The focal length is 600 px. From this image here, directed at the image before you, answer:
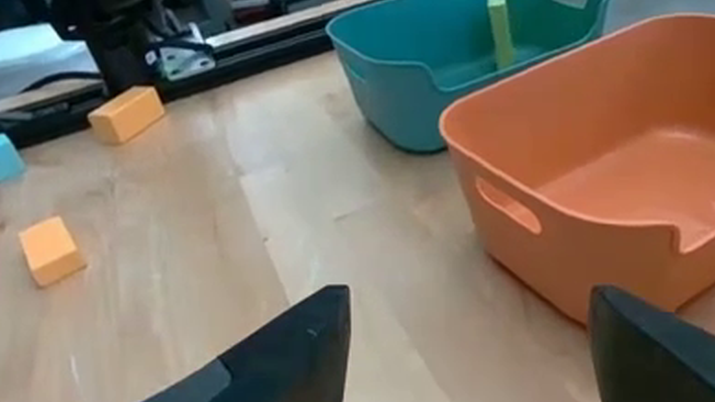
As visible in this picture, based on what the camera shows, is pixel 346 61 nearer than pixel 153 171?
Yes

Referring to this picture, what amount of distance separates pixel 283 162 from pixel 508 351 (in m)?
0.260

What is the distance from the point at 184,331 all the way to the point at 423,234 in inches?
5.80

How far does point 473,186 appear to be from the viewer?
293 millimetres

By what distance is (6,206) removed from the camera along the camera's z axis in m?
0.514

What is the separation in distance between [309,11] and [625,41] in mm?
512

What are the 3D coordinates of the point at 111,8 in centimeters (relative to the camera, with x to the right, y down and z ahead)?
(-22.4, -17.7, 57.0)

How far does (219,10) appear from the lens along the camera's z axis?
318.0 cm

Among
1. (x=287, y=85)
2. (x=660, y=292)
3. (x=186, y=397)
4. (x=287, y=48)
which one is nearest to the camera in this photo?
(x=186, y=397)

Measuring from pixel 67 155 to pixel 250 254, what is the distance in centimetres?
29.0

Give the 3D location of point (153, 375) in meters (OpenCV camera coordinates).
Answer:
(-0.104, 0.090, 0.316)

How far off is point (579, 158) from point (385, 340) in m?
0.178

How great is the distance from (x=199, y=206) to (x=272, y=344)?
38.1 centimetres

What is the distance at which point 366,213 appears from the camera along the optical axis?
39.5 cm

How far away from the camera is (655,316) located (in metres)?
0.085

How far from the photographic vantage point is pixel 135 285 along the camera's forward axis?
0.385m

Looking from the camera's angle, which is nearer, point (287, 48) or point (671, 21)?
point (671, 21)

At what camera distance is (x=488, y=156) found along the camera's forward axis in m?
0.342

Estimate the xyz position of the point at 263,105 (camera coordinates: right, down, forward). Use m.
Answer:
(-0.088, -0.091, 0.582)

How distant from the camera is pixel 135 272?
0.397 m

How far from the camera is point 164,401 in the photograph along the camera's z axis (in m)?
0.067

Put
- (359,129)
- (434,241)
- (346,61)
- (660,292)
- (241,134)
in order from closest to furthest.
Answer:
(660,292) < (434,241) < (346,61) < (359,129) < (241,134)

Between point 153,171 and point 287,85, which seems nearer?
point 153,171
